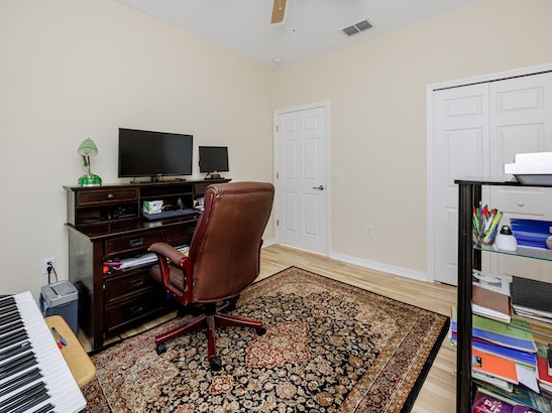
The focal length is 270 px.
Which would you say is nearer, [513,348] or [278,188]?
[513,348]

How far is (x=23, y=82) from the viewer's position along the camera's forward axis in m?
2.02

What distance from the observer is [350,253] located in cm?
361

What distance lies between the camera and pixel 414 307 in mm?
2391

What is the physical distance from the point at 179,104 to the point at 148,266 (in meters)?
1.92

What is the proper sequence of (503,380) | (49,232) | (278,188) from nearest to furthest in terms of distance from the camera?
(503,380)
(49,232)
(278,188)

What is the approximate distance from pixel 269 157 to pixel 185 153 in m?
1.69

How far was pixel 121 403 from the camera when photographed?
1.41m

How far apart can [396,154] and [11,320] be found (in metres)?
3.34

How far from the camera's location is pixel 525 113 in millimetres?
2454

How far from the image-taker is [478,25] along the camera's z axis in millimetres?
2589

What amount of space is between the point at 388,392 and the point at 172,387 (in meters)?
1.20

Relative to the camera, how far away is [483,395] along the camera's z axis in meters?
1.33

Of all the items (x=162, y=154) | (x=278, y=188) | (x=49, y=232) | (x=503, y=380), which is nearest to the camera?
(x=503, y=380)

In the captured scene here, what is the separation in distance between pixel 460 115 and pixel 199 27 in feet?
9.68

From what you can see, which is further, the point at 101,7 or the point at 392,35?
the point at 392,35

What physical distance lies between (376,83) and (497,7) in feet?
3.78

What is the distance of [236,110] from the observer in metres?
3.77

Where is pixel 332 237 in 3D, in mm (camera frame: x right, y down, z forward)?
(780, 426, 3780)

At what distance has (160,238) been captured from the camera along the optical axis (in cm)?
215

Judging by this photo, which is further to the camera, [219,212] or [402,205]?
[402,205]

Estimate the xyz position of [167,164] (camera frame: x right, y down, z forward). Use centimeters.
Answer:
(-112, -43, 274)

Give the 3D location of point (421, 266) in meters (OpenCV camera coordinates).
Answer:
(1.60, 0.66, 3.04)
